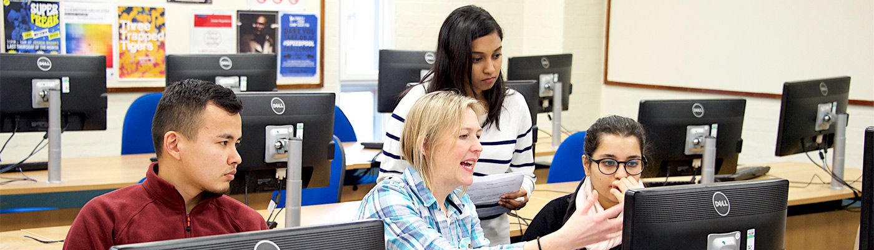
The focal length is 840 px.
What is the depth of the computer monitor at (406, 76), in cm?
386.3
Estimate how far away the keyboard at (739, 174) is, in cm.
374.8
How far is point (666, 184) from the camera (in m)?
3.23
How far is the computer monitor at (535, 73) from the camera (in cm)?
432.4
